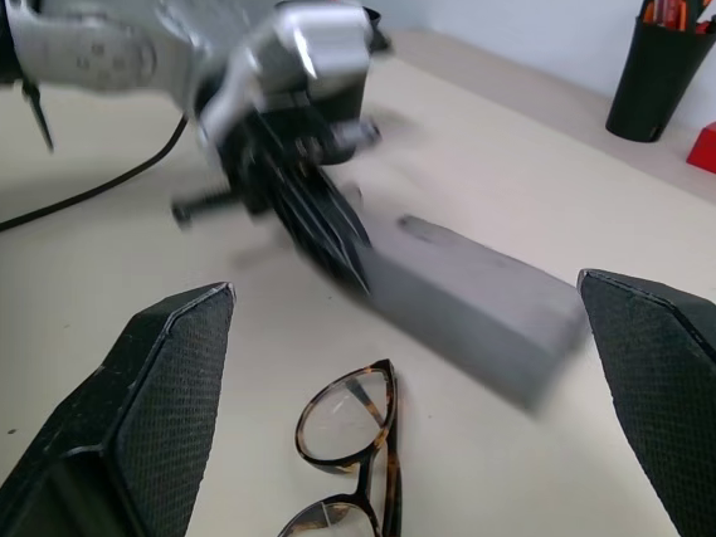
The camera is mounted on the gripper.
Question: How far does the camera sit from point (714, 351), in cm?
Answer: 6.6 cm

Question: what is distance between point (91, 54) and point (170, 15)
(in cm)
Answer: 4.7 cm

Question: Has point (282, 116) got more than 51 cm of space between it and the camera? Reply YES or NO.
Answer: NO

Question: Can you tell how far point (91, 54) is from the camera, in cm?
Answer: 25.7 cm

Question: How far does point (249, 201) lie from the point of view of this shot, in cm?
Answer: 25.4 cm

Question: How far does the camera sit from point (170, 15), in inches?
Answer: 10.0 in

